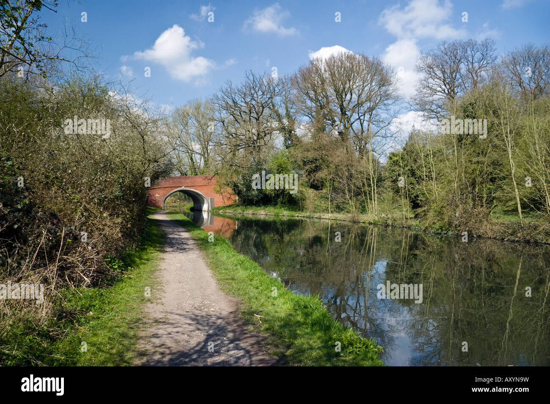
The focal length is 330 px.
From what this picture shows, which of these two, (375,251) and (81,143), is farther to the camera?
(375,251)

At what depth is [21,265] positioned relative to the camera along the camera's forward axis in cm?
487

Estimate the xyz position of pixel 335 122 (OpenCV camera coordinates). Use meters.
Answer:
(5.96, -7.83, 32.16)

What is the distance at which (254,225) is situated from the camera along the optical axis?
24.8 meters

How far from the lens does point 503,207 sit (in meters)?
19.1

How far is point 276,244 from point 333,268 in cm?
529

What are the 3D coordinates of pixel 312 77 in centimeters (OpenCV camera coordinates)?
(368, -1240, 3256)

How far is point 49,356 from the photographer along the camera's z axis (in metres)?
3.75

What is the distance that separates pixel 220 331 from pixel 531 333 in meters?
5.58

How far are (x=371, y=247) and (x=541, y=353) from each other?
977cm

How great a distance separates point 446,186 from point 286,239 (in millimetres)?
9733

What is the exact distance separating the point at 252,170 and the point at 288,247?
2088 cm

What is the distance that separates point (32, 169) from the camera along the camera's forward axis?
6.23 m

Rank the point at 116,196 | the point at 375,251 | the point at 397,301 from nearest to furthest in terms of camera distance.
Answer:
the point at 397,301 → the point at 116,196 → the point at 375,251

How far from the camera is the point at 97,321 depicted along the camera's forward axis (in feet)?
16.0

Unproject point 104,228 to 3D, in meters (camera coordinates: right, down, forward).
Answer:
(-3.98, 0.63, 7.64)

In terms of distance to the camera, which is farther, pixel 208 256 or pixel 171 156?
pixel 171 156

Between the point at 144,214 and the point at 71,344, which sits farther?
the point at 144,214

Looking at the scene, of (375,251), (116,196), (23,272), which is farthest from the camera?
(375,251)

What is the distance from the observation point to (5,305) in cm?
416

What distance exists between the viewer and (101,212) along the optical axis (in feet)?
26.6

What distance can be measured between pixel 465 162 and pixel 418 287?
12.6 metres

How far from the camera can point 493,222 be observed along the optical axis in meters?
16.8
